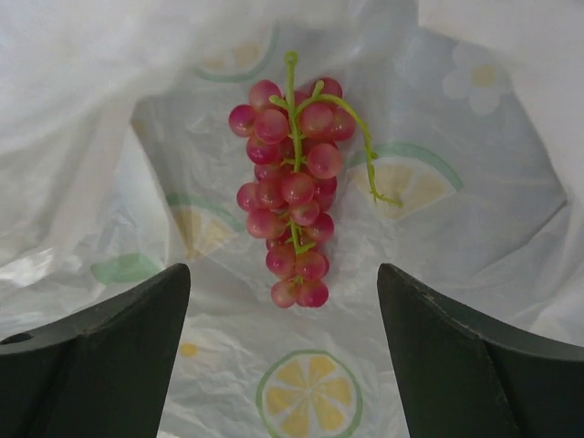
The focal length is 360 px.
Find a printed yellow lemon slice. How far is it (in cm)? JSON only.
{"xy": [412, 173], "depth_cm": 22.0}
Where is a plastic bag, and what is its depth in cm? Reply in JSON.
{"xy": [108, 204], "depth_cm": 26.7}
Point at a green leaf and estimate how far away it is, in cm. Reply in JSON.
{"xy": [129, 268], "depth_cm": 28.6}
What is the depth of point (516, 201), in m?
0.21
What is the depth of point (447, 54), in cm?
19.4
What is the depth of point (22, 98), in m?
0.24
